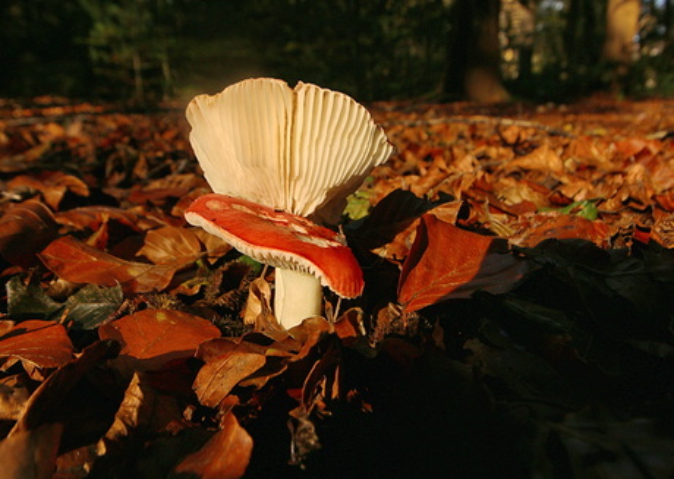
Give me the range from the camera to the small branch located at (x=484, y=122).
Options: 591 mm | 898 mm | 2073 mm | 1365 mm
898 mm
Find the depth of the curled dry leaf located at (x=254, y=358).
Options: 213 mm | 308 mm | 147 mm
213 mm
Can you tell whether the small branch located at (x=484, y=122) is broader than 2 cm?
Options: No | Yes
No
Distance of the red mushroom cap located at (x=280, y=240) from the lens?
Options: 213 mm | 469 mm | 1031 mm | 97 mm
213 mm
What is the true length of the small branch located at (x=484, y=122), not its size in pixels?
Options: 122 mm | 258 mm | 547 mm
258 mm
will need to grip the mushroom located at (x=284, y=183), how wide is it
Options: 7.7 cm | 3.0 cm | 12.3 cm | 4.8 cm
7.7 cm
